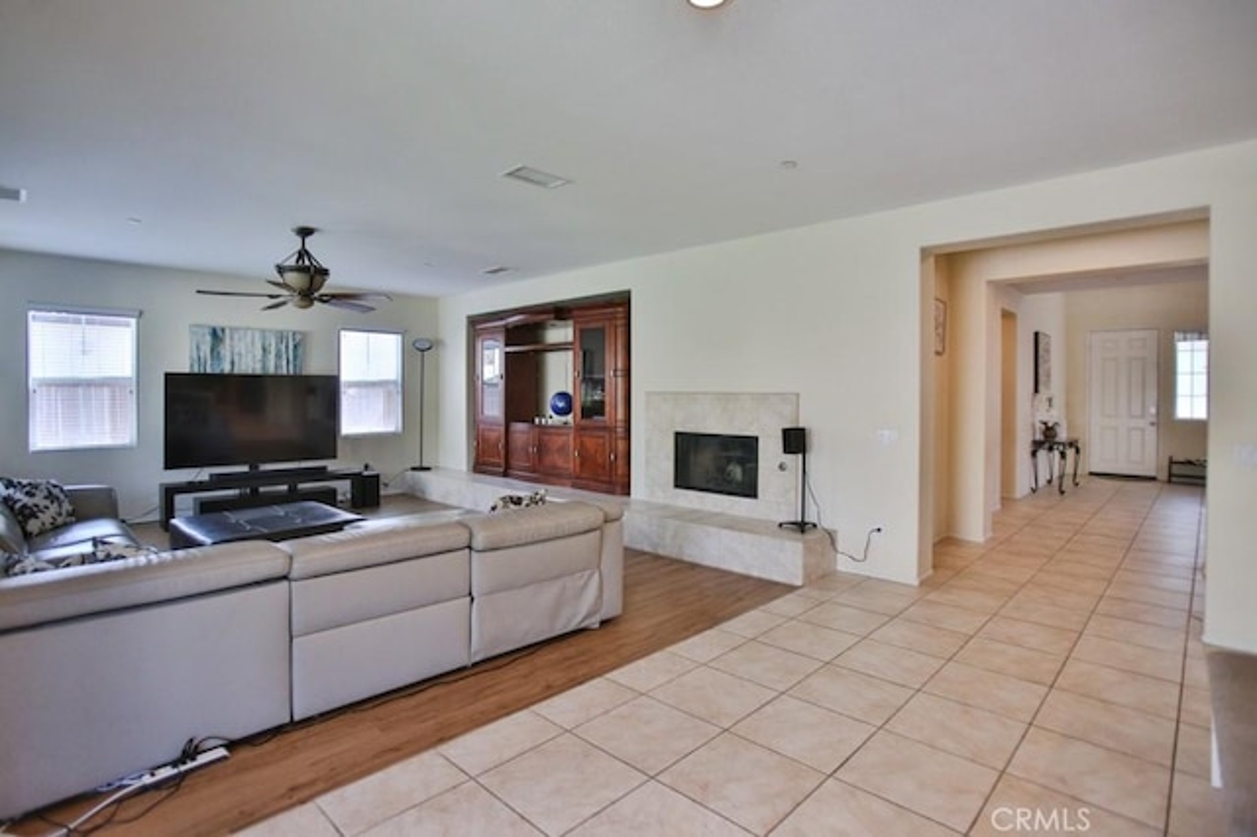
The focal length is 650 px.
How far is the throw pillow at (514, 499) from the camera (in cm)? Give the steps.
Endpoints: (489, 505), (548, 498)
True size ≈ 36.2 cm
Size in the image = sqrt((548 - 489)^2 + (505 - 498)^2) = 59 px
Distance = focal length * true size / size in the image = 650 * 36.2 / 59 = 398.8 cm
